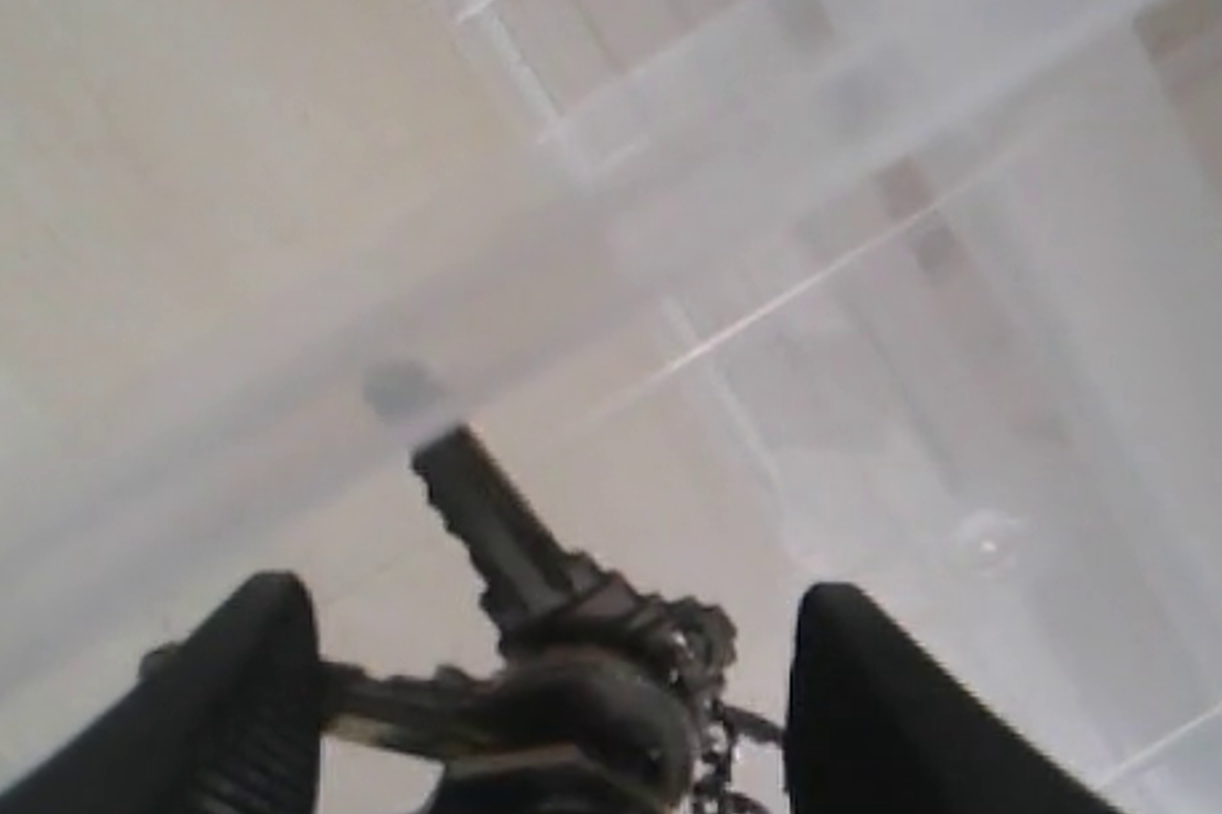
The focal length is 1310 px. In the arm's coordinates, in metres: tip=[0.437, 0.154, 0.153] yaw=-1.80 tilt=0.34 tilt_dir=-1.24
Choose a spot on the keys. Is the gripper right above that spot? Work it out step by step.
Keys: pixel (574, 711)
Where the gripper would land: (542, 643)
Error right in the picture ≈ 0.003 m
Error up in the picture ≈ -0.007 m
Picture right, in the arm's axes = (cos(yaw), sin(yaw)) = (cos(-1.80), sin(-1.80)) = (-0.227, -0.974)
Picture up, in the arm's axes = (-sin(yaw), cos(yaw)) = (0.974, -0.227)
Move = error right × picture right + error up × picture up = 0.003 × (-0.227, -0.974) + (-0.007) × (0.974, -0.227) = (-0.007, -0.001) m
New position = tip + move = (0.437, 0.154) + (-0.007, -0.001) = (0.430, 0.153) m
Distance to move = √((-0.007)² + (-0.001)²) = 0.007 m
Lined up (within 0.02 m)? 0.007 < 0.02, so yes
